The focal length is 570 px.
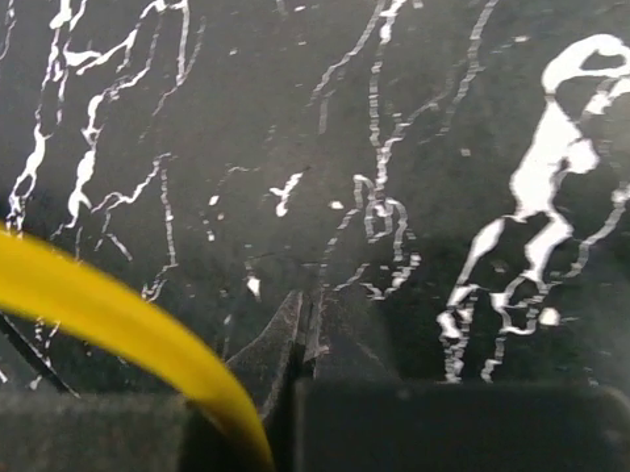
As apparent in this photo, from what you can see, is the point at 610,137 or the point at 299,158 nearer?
the point at 610,137

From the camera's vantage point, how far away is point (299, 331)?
10.9 centimetres

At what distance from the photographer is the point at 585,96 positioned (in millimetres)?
144

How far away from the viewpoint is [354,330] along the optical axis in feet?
0.60

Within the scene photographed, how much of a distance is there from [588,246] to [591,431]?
0.419 feet

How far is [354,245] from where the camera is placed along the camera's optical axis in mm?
181

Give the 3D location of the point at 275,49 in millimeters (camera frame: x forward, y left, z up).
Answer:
(193, 13, 63)

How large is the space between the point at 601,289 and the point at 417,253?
0.169ft

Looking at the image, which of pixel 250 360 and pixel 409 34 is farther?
pixel 409 34

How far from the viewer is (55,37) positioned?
250 mm

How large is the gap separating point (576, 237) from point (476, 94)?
0.05 meters

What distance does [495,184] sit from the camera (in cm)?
15.7

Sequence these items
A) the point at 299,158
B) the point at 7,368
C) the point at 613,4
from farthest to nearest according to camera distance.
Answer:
the point at 7,368 → the point at 299,158 → the point at 613,4

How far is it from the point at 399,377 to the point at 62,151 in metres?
0.17

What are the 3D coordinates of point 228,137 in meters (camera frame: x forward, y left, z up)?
(0.205, 0.031, 0.035)

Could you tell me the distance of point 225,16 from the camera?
20.3 cm

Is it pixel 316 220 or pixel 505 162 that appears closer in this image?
pixel 505 162

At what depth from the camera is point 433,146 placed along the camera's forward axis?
0.17 m

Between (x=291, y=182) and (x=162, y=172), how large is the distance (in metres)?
0.06

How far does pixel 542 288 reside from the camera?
152mm

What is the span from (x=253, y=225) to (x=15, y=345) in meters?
0.16

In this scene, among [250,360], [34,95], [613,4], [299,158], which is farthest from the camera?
[34,95]

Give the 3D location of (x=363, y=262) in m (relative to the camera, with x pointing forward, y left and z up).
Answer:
(0.179, -0.016, -0.008)
